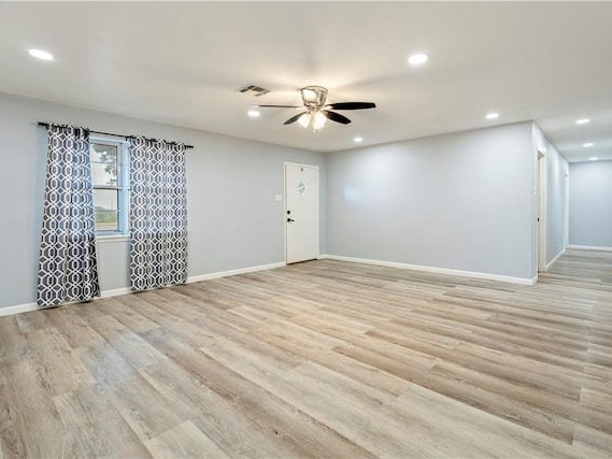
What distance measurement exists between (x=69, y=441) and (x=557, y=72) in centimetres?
483

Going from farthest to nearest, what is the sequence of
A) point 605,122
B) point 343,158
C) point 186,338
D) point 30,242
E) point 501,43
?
point 343,158
point 605,122
point 30,242
point 186,338
point 501,43

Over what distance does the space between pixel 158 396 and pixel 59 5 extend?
2.68m

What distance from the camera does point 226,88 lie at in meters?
3.72

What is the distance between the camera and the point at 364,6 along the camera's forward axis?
2.19 m

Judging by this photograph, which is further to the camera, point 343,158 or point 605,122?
point 343,158

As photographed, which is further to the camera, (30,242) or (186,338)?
(30,242)

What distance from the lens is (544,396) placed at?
207 cm

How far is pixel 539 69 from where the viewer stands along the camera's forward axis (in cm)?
311

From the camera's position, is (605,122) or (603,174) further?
(603,174)

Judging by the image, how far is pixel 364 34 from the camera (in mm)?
2533

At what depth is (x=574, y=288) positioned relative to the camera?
476 centimetres

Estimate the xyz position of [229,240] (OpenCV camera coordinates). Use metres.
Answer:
(-1.40, 0.20, 6.17)

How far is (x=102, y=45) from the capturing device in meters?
2.80

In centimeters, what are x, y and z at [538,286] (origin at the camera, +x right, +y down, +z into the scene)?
(359, 88, 491)

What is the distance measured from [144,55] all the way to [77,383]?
8.84 feet

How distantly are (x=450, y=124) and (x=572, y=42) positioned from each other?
2.61 meters

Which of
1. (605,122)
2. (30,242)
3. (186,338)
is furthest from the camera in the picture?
(605,122)

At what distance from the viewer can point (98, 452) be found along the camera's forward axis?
1727mm

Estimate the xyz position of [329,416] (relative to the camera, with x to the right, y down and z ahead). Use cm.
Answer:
(14, 111, 195)

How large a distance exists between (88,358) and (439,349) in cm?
297

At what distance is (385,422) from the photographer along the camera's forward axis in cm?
187

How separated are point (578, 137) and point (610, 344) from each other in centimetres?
493
